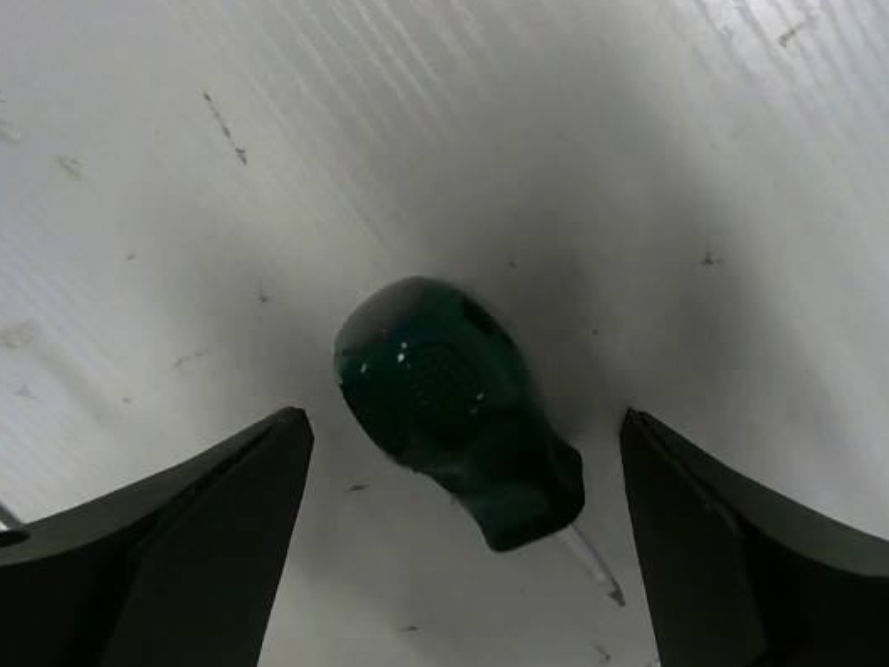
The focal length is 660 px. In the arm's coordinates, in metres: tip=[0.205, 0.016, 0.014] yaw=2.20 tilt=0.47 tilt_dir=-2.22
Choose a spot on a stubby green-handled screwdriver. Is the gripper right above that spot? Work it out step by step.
Stubby green-handled screwdriver: at (436, 383)
Where the gripper would land: (463, 426)
Error right in the image ~ -0.001 m
Error up in the image ~ 0.023 m
Image right, in the arm's axes = (cos(yaw), sin(yaw)) = (cos(2.20), sin(2.20)) = (-0.589, 0.808)
Image up, in the arm's axes = (-sin(yaw), cos(yaw)) = (-0.808, -0.589)
Move = error right * image right + error up * image up = -0.001 * (-0.589, 0.808) + 0.023 * (-0.808, -0.589) = (-0.018, -0.014) m
New position = tip + move = (0.205, 0.016) + (-0.018, -0.014) = (0.187, 0.002) m
Distance to move = sqrt((-0.018)**2 + (-0.014)**2) = 0.023 m
Lined up (within 0.02 m)? 0.023 >= 0.02, so no
